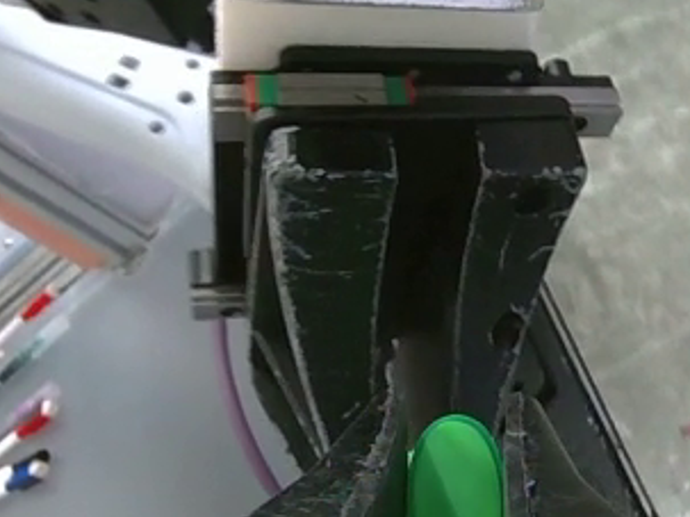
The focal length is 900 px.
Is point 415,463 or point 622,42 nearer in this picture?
point 415,463

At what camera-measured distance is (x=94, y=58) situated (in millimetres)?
419

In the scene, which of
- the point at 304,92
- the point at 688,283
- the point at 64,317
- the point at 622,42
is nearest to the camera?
the point at 304,92

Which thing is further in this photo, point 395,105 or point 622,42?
point 622,42

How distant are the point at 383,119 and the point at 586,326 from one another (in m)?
0.30

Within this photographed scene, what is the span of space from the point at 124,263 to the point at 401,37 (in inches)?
25.32

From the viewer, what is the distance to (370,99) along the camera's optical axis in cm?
16.1

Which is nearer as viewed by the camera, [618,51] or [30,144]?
[618,51]

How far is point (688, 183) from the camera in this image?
1.418ft

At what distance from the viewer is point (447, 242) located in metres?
0.18

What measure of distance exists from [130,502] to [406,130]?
0.50 meters

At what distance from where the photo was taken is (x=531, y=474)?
0.335 feet

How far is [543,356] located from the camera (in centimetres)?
43.5

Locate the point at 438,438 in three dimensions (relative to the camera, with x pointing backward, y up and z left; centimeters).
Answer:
(-13.5, -2.7, -1.4)

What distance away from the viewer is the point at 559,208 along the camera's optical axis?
0.17 meters

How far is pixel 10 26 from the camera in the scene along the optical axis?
1.378 ft

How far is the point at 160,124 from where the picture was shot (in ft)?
1.36

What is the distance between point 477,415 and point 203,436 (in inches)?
16.62

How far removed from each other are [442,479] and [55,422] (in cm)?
64.1

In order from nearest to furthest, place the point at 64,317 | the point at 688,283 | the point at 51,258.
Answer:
the point at 688,283
the point at 64,317
the point at 51,258

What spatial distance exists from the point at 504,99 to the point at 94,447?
22.38 inches

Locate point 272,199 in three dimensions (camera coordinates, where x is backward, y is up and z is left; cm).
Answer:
(-16.0, 1.0, 1.2)

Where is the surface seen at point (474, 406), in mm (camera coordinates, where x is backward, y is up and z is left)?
(-190, -32, -28)
